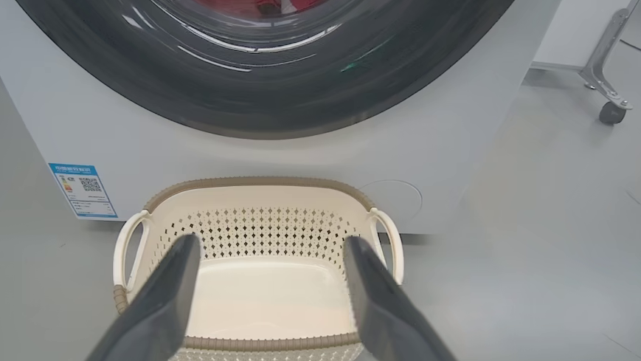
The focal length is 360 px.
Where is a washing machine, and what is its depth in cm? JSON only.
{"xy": [214, 52], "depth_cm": 36.3}
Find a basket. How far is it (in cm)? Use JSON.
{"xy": [269, 328], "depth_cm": 47.3}
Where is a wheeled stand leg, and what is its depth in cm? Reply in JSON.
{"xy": [617, 105], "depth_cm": 85.4}
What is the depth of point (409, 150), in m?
0.451
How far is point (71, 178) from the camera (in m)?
0.515
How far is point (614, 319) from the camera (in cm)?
50.0
